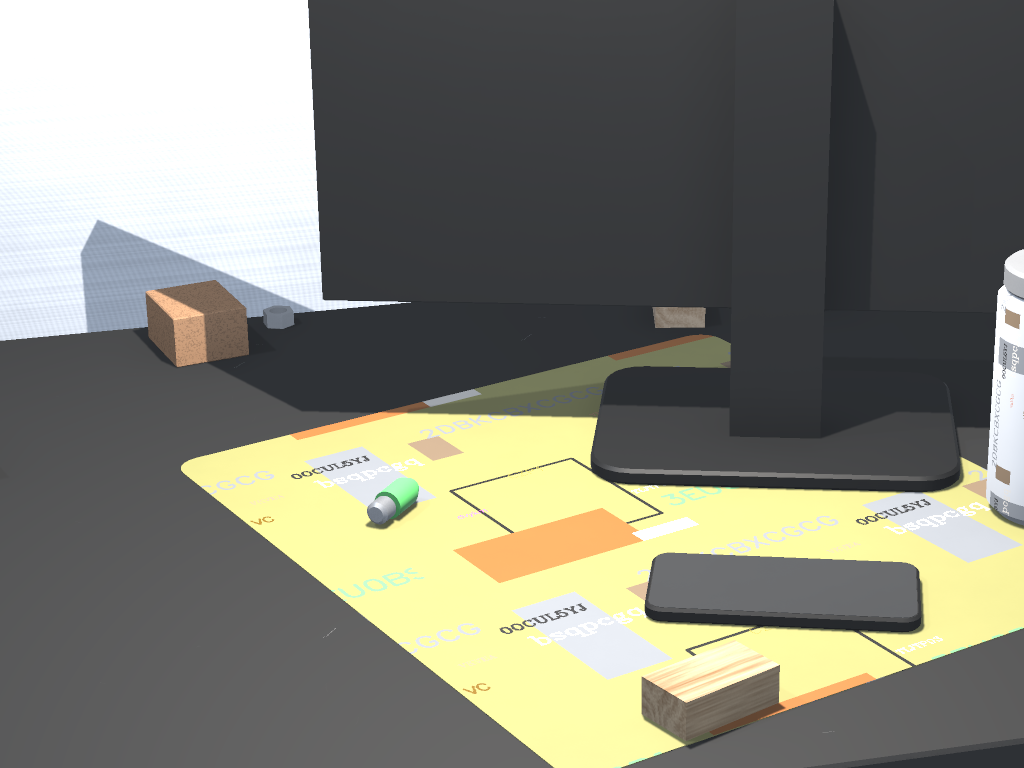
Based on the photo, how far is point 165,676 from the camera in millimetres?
1259

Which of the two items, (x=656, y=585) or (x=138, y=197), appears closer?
(x=656, y=585)

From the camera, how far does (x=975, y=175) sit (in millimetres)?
1457

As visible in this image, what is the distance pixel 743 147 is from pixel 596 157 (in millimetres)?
93

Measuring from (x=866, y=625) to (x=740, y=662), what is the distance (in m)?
0.102

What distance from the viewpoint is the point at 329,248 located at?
151.7 cm

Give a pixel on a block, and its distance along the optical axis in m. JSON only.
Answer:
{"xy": [710, 690], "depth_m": 1.191}

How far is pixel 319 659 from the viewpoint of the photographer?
1.273 metres

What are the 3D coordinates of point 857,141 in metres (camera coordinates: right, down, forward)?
(0.203, -0.143, 1.457)

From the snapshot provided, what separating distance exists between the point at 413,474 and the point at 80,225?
1.342 feet

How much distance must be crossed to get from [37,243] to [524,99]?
0.459 metres

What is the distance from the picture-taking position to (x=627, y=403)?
1558 millimetres

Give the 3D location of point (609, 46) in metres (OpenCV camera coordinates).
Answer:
(0.057, -0.198, 1.451)

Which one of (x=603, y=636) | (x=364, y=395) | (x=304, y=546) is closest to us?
(x=603, y=636)

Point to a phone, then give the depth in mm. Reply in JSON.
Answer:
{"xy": [784, 592], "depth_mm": 1315}

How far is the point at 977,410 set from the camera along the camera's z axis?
1565mm

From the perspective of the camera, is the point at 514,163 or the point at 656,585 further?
the point at 514,163

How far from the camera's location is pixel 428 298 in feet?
4.994

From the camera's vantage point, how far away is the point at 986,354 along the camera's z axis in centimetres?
165.4
